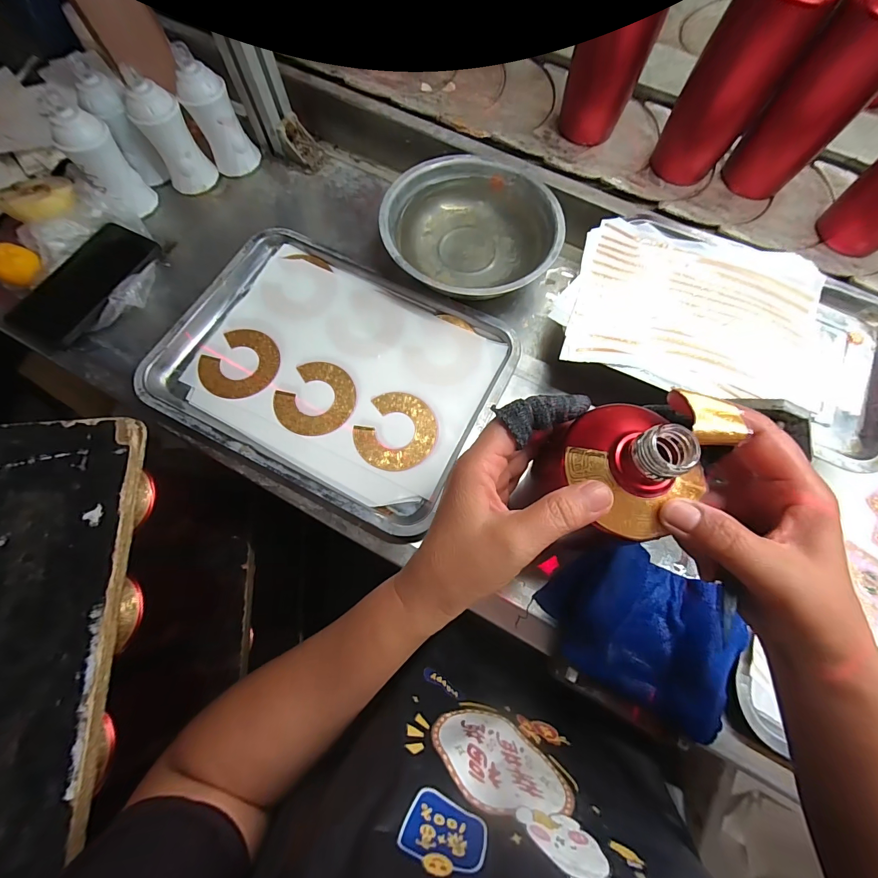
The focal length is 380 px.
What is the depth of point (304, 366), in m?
0.385
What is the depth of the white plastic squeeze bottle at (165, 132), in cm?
45.6
